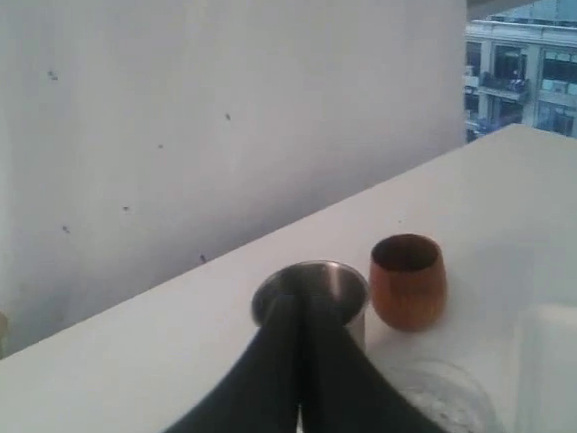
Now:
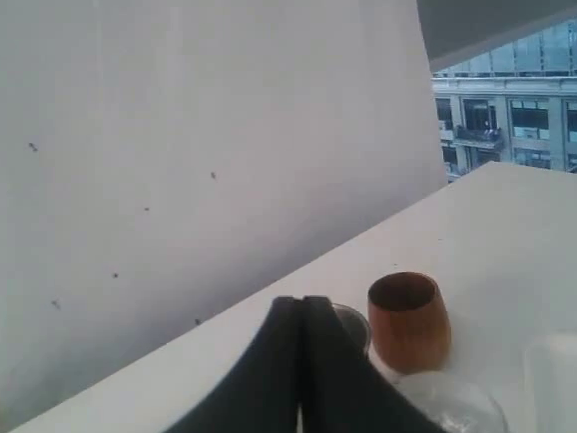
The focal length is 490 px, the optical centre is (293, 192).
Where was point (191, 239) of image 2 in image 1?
[201, 178]
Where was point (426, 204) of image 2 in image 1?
[441, 160]
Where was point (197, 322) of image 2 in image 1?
[202, 259]
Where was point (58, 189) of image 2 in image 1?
[70, 119]
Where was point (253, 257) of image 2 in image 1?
[261, 199]
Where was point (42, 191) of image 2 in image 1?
[54, 120]
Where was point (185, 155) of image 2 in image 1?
[199, 93]
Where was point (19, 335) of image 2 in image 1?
[31, 257]
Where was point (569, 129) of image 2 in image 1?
out of view
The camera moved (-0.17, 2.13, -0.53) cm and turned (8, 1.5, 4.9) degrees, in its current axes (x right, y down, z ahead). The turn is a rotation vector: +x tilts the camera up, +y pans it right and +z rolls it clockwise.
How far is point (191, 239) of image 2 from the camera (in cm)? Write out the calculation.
In image 1: (201, 178)
Lens distortion: small
With the camera's turn undone = (201, 178) rotated by (-8, -1.5, -4.9) degrees = (189, 255)
Shift in y = 255 - 239 = 16 px
Pixels from centre = 255 - 192 = 63 px
Depth = (focal length * move down - pixels from centre * move ahead) / shift = (490 * 2.13 - 63 * (-0.53)) / 16 = (1043.7 - (-33.39)) / 16 = 1077.09 / 16 = 67.3 cm
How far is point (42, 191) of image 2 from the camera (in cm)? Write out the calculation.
In image 1: (54, 120)
Lens distortion: small
With the camera's turn undone = (54, 120) rotated by (-8, -1.5, -4.9) degrees = (37, 210)
Shift in y = 210 - 191 = 19 px
Pixels from centre = 210 - 192 = 18 px
Depth = (focal length * move down - pixels from centre * move ahead) / shift = (490 * 2.13 - 18 * (-0.53)) / 19 = (1043.7 - (-9.54)) / 19 = 1053.24 / 19 = 55.4 cm
